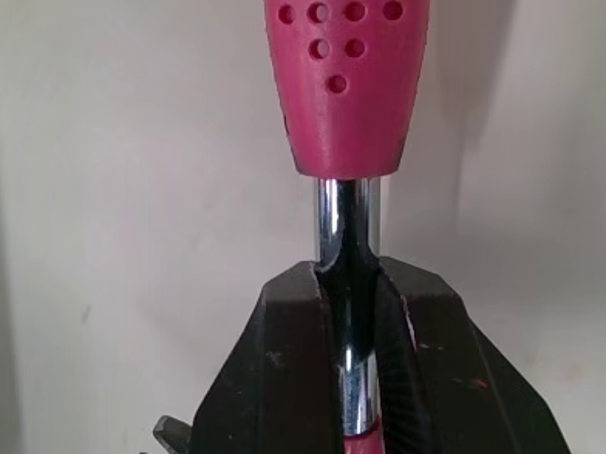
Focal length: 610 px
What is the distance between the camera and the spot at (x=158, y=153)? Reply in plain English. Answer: Roughly 110 millimetres from the viewpoint.
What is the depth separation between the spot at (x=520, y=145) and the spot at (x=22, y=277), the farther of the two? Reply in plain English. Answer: My estimate is 33 millimetres.
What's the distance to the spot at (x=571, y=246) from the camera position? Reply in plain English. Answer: I'd estimate 97 millimetres.
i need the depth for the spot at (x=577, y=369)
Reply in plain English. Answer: Approximately 104 millimetres.
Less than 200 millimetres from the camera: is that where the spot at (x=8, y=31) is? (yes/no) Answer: yes
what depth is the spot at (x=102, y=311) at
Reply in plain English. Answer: Its depth is about 125 millimetres.
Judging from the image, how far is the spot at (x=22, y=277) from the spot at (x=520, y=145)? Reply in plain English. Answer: roughly 101 millimetres
